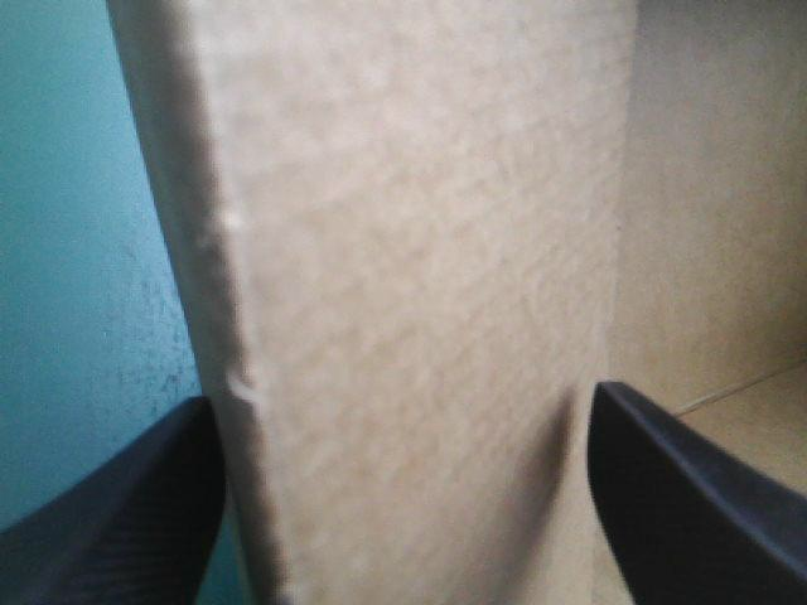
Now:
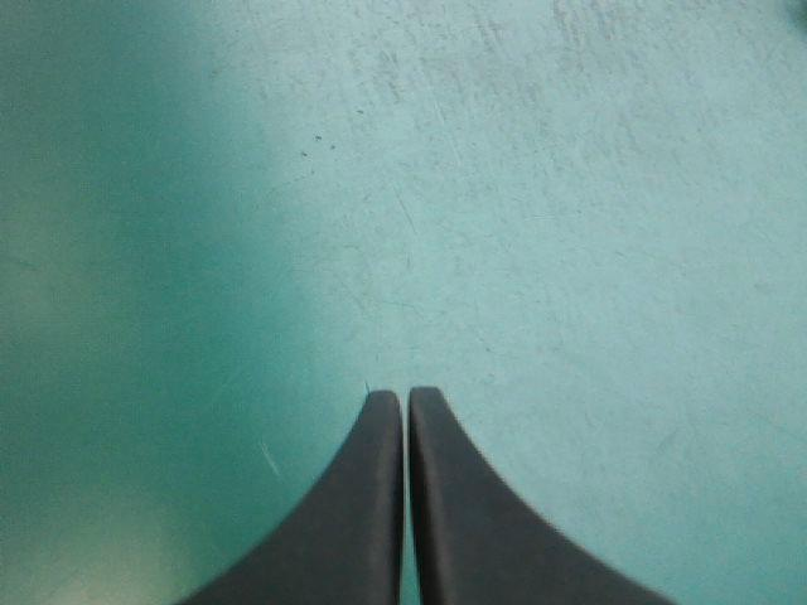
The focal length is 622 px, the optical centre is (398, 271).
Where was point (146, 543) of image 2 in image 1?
out of view
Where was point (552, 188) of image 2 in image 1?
out of view
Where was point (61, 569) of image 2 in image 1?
out of view
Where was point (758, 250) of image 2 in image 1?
out of view
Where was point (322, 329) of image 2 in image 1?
out of view
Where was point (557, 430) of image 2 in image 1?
out of view
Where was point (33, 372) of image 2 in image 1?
out of view
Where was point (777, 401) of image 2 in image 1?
out of view
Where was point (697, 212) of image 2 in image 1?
out of view
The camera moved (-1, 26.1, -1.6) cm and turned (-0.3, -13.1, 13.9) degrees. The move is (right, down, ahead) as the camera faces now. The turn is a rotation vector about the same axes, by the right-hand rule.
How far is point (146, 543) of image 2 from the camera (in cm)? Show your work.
In image 1: out of view, so can't triangulate
Depth by eye: about 27.5 cm
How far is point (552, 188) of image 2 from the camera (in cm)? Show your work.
In image 1: out of view, so can't triangulate
Depth by eye: about 34.4 cm
